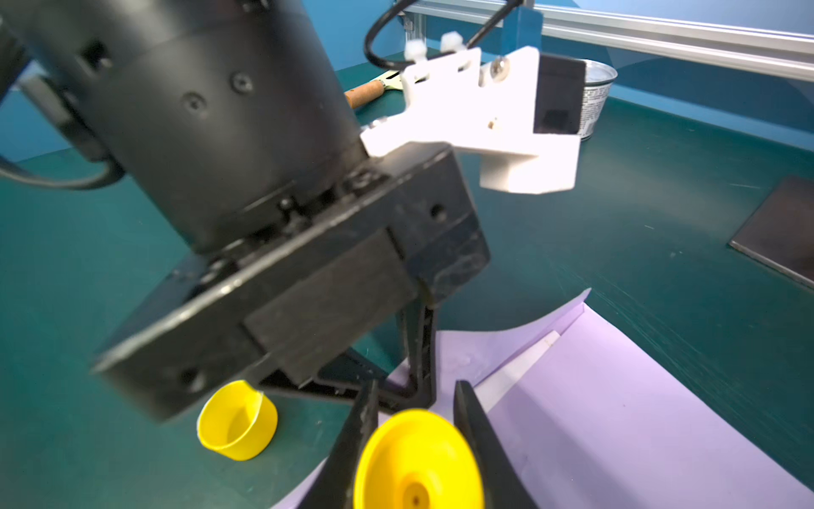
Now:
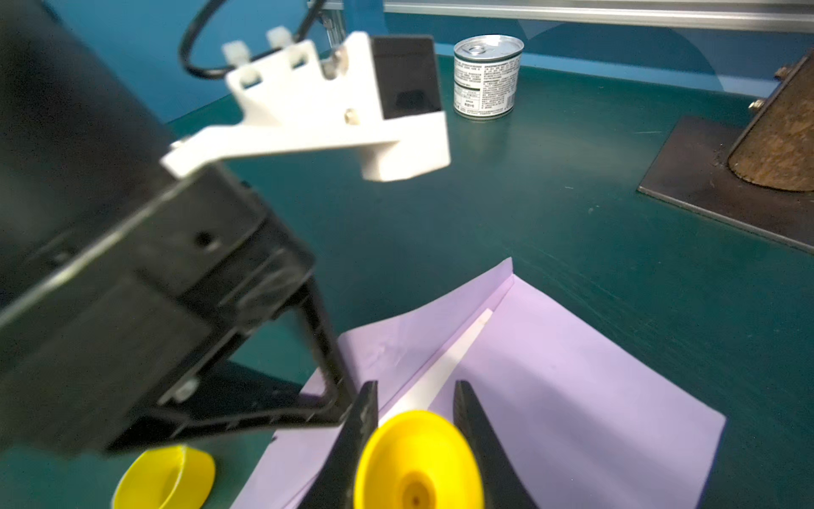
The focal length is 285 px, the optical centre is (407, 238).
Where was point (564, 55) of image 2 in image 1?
[652, 91]
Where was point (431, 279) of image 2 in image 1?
[497, 290]
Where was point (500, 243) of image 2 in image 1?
[571, 269]
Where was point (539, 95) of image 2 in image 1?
[621, 128]
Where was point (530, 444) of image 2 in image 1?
[594, 480]
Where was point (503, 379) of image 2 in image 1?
[568, 407]
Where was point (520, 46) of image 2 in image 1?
[613, 74]
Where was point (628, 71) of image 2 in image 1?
[725, 118]
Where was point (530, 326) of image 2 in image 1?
[600, 360]
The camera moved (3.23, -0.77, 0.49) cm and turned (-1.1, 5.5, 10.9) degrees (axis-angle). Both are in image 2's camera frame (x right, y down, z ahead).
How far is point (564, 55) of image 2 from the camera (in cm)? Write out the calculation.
In image 1: (652, 91)
Lens distortion: small, but non-square pixels can throw off triangulation
Depth by eye ≈ 42.1 cm
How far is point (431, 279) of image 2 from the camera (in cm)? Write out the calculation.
In image 1: (497, 290)
Lens distortion: small
With the camera's turn undone = (497, 290) rotated by (1.1, -5.5, -10.9) degrees = (475, 268)
Parallax in x = 475 − 431 = 44 px
Pixels from centre = 475 − 407 = 68 px
Depth = (focal length × move right − pixels from centre × move ahead) ÷ parallax = (285 × 3.23 − 68 × 0.49) ÷ 44 = (920.55 − 33.32) ÷ 44 = 887.23 ÷ 44 = 20.2 cm
